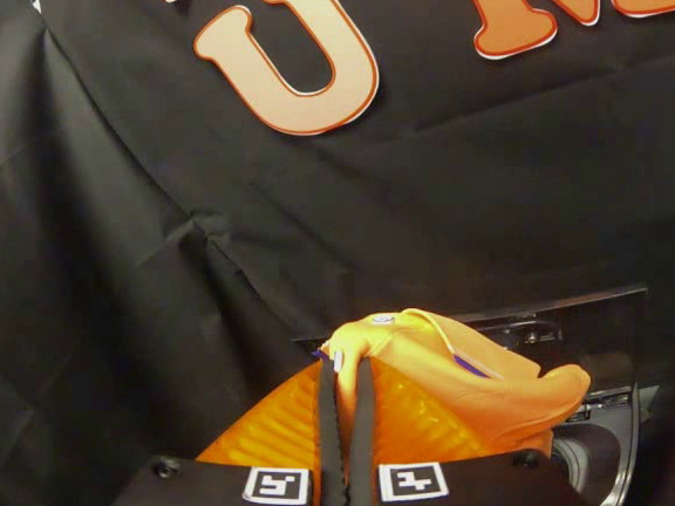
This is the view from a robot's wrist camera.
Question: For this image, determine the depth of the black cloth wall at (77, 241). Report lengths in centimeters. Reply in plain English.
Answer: The black cloth wall at (77, 241) has a depth from the camera of 65.0 cm.

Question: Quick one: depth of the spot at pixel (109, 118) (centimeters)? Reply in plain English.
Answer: From the viewpoint of this photo, the spot at pixel (109, 118) is 69.9 cm away.

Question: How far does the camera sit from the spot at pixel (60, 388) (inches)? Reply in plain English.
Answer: In this image, the depth of the spot at pixel (60, 388) is roughly 22.2 in.

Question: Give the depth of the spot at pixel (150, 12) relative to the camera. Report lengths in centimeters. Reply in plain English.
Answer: The spot at pixel (150, 12) is at a depth of 54.1 cm.

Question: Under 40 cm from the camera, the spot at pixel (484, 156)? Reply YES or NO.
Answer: NO.

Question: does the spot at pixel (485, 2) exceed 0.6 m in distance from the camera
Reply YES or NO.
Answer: NO.

